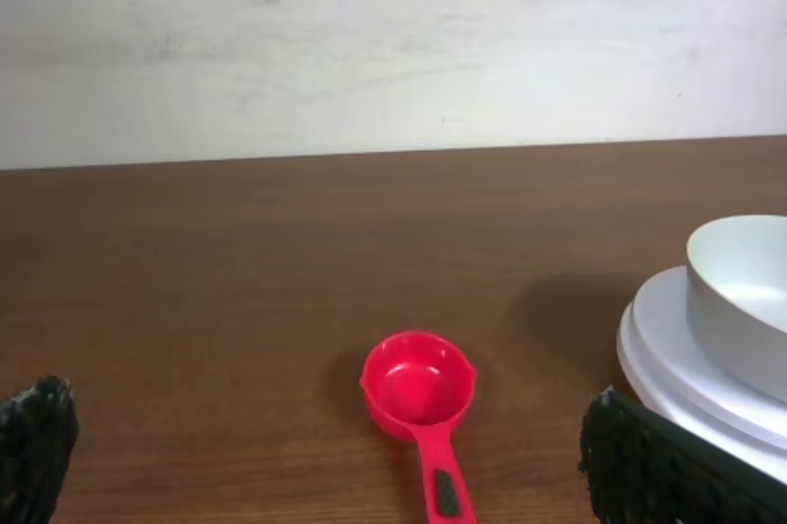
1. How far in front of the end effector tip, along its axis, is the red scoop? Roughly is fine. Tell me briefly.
Around 17 centimetres forward.
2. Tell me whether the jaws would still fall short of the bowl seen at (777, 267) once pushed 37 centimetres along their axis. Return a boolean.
False
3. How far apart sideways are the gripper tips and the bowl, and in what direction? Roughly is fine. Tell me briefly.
From here, 26 centimetres to the right.
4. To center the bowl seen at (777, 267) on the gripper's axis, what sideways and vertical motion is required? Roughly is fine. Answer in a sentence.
You'd move 26 centimetres to the right and 9 centimetres down.
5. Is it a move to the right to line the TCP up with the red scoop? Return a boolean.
True
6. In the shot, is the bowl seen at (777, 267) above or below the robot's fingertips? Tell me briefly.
The bowl seen at (777, 267) appears above the robot's fingertips in the shot.
